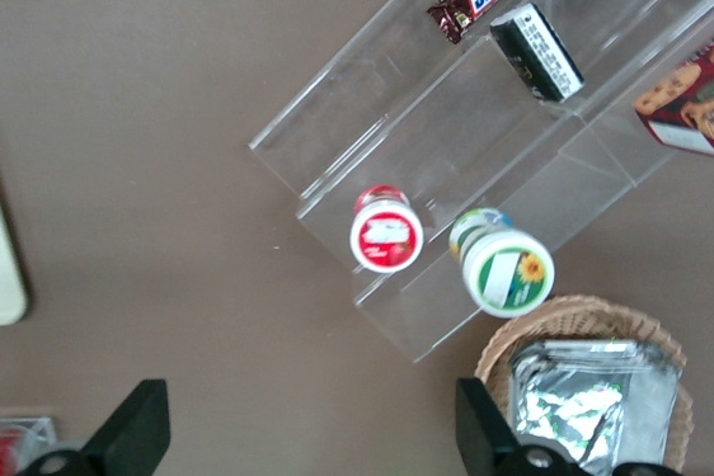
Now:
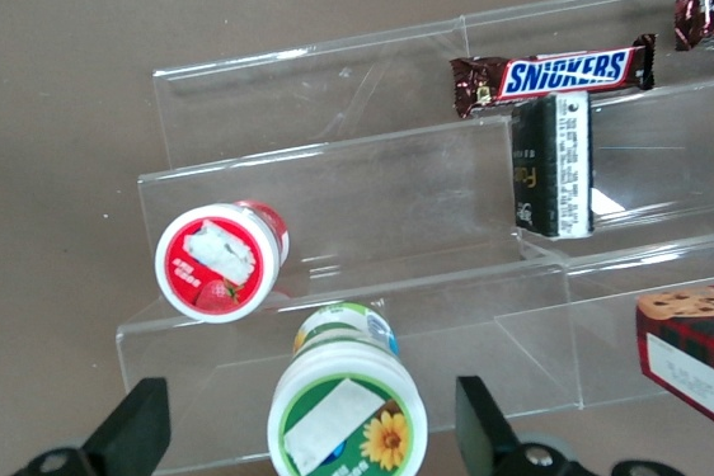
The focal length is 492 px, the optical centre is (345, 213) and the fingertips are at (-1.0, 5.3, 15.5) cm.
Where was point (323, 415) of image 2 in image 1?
[495, 275]
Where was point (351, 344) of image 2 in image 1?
[486, 237]
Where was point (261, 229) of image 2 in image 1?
[396, 205]
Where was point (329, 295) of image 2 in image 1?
[452, 214]
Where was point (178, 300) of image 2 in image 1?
[380, 267]
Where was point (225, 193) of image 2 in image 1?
[348, 192]
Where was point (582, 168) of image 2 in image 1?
[555, 49]
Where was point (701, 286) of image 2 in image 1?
[670, 72]
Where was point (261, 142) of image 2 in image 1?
[341, 145]
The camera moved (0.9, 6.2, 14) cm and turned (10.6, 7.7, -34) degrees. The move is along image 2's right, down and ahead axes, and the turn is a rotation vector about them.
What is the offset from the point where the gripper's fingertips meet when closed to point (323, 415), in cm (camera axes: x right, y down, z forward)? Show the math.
In image 1: (495, 275)
Lens distortion: small, but there's too little parallax to triangulate reliably
Depth by eye ≈ 16.2 cm
Right of the camera = (x − centre x) × depth ÷ focal length = (323 − 345) × 16.2 ÷ 492 = -0.7 cm
Down from the camera = (y − centre y) × depth ÷ focal length = (415 − 213) × 16.2 ÷ 492 = 6.7 cm
From the fingertips = (right, down, depth) − fingertips = (-0.7, 6.7, 16.2) − (-1.0, 5.3, 15.5) = (0.3, 1.4, 0.7) cm
If I closed now, would that point be between the fingertips? maybe
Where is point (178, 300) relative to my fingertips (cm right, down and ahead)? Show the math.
In image 1: (380, 267)
Lens distortion: small
With the camera's turn undone = (380, 267) rotated by (-10.6, -7.7, 34) degrees = (253, 349)
Disparity in x = 253 − 178 = 75 px
Pixels from centre = 253 − 345 = -92 px
Depth = (focal length × move right − pixels from centre × move ahead) ÷ disparity = (492 × 0.9 − (-92) × 14) ÷ 75 = (442.8 − (-1288)) ÷ 75 = 1730.8 ÷ 75 = 23.1 cm
Right of the camera = (x − centre x) × depth ÷ focal length = (178 − 345) × 23.1 ÷ 492 = -7.8 cm
Down from the camera = (y − centre y) × depth ÷ focal length = (300 − 213) × 23.1 ÷ 492 = 4.1 cm
From the fingertips = (right, down, depth) − fingertips = (-7.8, 4.1, 23.1) − (-1.0, 5.3, 15.5) = (-6.8, -1.2, 7.6) cm
If I closed now, would that point be between the fingertips? no
